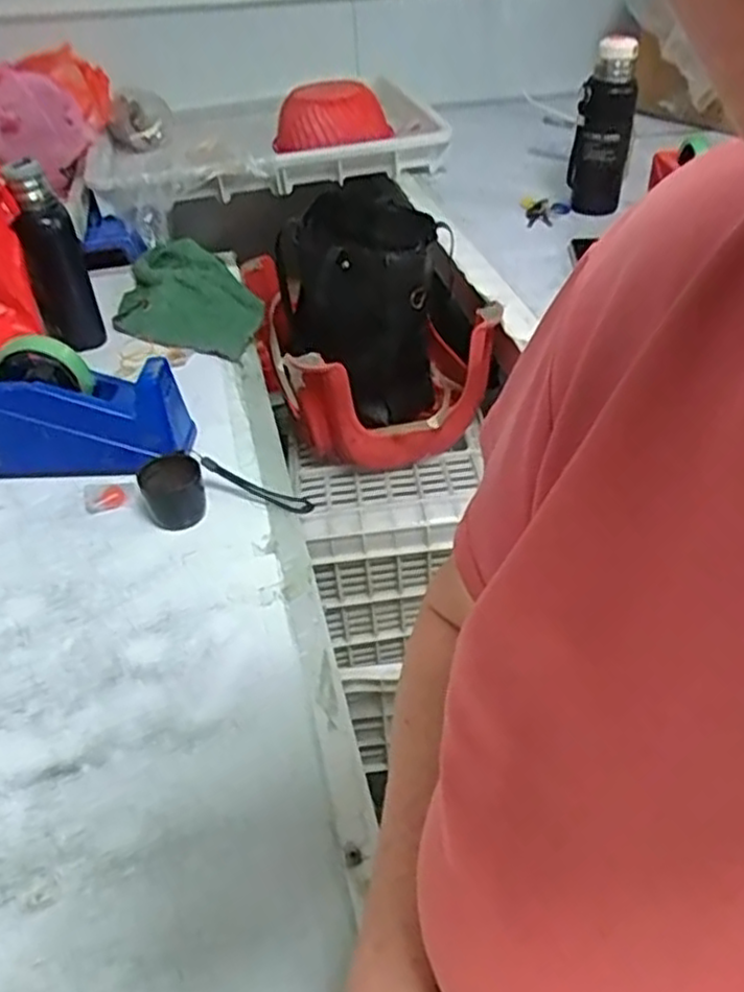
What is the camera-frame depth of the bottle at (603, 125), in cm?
107.7
